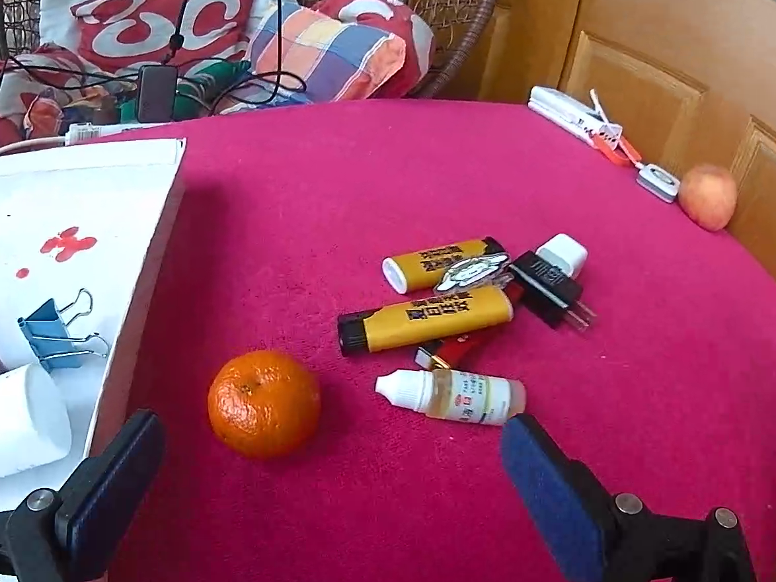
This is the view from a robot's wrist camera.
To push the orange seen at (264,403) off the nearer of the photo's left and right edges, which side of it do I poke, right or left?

right

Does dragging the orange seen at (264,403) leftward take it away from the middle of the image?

yes

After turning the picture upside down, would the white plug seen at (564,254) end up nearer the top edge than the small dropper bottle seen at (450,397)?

no

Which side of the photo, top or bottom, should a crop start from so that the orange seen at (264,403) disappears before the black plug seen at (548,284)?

bottom

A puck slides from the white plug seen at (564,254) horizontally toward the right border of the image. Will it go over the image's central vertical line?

no

